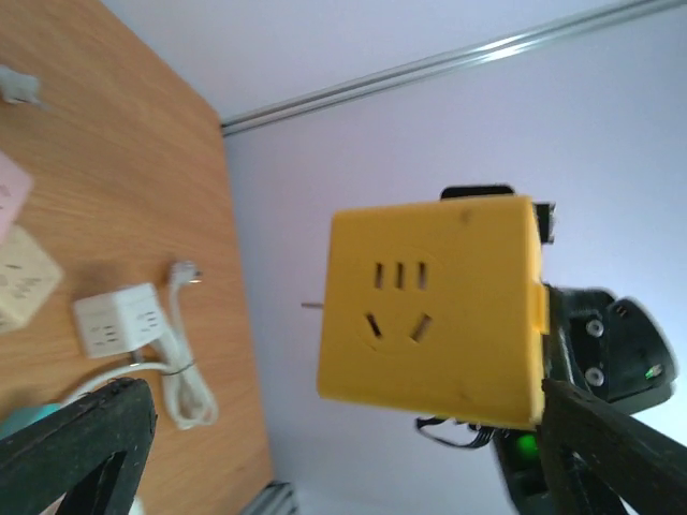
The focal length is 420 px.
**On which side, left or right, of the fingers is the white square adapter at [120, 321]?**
left

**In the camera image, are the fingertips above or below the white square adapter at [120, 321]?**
below

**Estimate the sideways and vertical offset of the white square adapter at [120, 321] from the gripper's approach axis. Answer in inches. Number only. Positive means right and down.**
(-8.1, 5.9)

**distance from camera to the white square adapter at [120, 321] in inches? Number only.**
15.0

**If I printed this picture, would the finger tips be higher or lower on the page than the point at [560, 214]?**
lower

